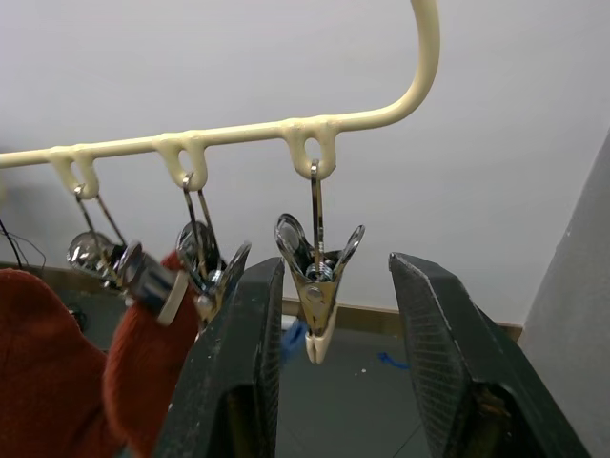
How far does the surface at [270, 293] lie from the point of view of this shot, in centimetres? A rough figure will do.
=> 8 cm.
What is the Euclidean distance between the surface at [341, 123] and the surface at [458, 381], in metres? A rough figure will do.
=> 0.12 m.
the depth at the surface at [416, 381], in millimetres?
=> 84 mm.
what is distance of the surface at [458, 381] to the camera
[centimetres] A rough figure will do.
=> 6 cm.
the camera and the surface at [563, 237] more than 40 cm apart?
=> Yes.
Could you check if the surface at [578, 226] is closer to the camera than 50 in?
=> Yes.
